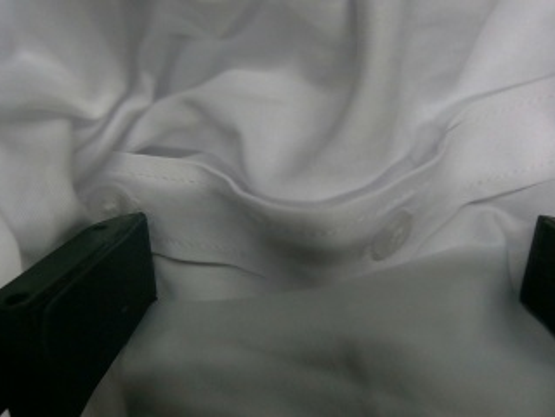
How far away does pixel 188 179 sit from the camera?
0.313 feet

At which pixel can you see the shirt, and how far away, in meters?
(295, 157), 0.093 meters

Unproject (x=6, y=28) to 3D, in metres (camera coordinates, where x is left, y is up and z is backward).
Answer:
(0.069, 0.046, -0.100)

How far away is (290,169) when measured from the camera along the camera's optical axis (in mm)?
93

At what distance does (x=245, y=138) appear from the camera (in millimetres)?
94

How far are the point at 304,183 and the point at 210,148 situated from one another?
0.084ft

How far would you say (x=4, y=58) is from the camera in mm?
100

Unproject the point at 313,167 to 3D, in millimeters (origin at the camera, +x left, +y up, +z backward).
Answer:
(-9, 10, -93)

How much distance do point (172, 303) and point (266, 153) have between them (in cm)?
5.0

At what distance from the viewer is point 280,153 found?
0.093 meters

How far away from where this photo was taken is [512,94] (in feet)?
0.300

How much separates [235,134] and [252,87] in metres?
0.012

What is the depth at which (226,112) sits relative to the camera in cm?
9.4

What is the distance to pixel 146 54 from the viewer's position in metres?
0.098

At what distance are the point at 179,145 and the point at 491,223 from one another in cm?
8.3
